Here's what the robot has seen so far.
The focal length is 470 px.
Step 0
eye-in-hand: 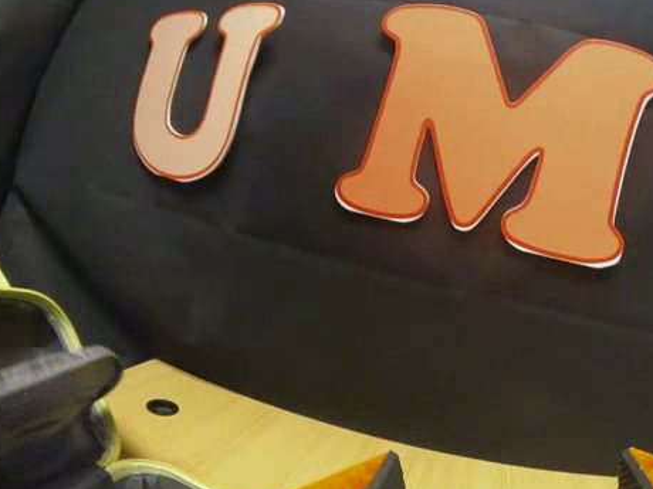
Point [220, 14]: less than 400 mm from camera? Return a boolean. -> False
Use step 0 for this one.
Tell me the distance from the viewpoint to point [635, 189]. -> About 431 mm.
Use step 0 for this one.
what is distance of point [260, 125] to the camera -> About 607 mm.
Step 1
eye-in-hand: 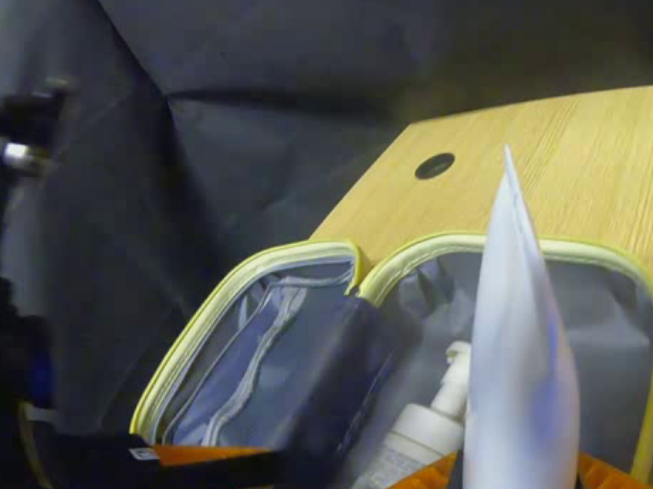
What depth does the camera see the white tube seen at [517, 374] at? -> About 95 mm.
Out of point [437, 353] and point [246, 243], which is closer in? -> Point [437, 353].
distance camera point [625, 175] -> About 331 mm.
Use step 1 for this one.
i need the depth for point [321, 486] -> About 255 mm.
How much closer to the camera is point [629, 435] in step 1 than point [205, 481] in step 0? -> 325 mm.
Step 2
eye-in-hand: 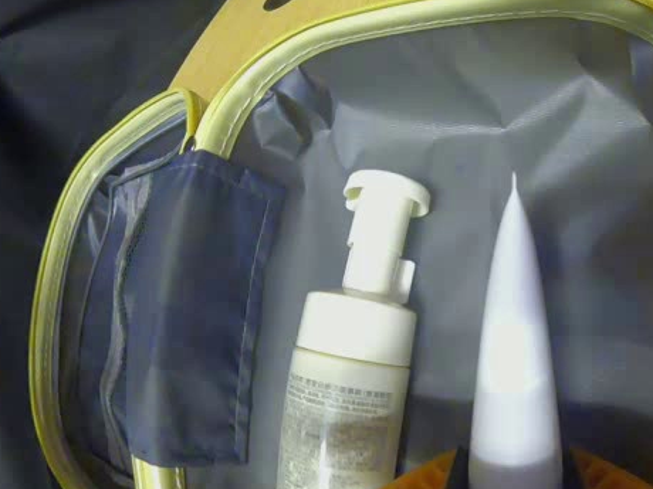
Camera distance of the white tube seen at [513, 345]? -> About 122 mm.
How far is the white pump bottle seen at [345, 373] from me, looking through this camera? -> About 155 mm.
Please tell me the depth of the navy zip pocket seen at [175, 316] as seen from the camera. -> About 181 mm.
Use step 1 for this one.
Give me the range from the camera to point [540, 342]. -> About 95 mm.
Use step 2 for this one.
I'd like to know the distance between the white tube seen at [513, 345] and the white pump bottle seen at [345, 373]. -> About 60 mm.
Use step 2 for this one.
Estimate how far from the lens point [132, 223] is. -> About 292 mm.
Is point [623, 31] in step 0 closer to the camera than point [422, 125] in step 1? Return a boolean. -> True
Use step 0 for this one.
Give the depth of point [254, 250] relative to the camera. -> About 642 mm.
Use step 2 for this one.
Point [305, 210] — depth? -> About 223 mm.
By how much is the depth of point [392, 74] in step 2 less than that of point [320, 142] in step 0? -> 383 mm.
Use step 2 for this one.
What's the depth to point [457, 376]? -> About 163 mm.
